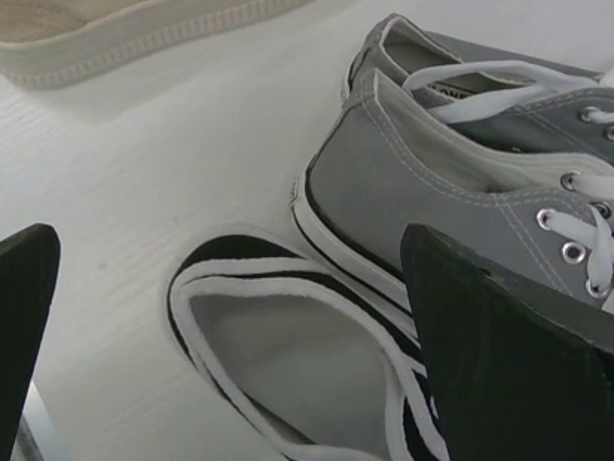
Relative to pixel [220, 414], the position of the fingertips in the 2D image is higher.
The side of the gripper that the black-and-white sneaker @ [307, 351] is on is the right.
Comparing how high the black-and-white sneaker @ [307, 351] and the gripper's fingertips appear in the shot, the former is lower.
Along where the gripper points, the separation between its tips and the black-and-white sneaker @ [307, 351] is 0.033 metres.
